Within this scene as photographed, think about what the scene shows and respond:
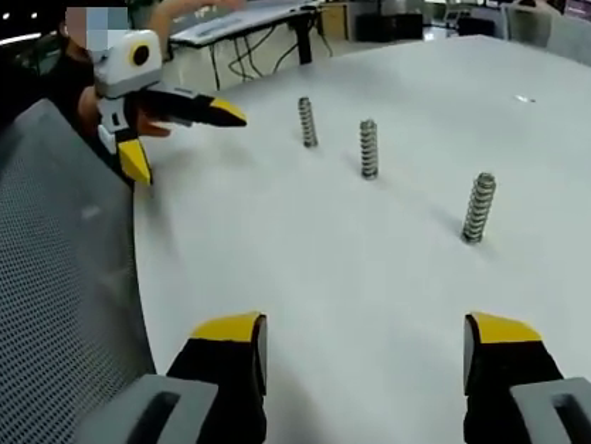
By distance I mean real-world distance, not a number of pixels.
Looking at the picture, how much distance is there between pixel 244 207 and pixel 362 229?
0.371 ft

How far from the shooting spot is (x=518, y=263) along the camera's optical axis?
16.8 centimetres

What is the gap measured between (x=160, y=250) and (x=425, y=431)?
0.805ft

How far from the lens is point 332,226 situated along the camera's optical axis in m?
0.239

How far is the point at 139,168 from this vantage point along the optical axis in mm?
225

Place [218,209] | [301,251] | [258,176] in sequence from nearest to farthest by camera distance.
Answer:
1. [301,251]
2. [218,209]
3. [258,176]

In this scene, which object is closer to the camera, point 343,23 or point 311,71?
point 311,71

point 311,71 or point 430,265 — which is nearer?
point 430,265

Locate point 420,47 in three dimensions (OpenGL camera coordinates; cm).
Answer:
(33.8, 49.4, -69.2)

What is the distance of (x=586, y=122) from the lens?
282 millimetres

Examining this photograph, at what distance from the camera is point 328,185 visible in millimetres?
281

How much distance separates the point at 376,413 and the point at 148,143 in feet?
1.627

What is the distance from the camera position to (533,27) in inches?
48.79

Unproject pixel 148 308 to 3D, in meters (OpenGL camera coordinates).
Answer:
(-0.118, -0.070, -0.211)

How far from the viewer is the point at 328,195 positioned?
269 millimetres

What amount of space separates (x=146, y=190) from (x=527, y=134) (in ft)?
1.603

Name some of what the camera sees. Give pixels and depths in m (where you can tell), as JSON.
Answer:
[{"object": "mesh chair", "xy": [24, 280]}, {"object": "springs", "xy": [370, 149], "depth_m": 0.255}]

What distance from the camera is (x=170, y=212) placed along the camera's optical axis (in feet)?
0.979
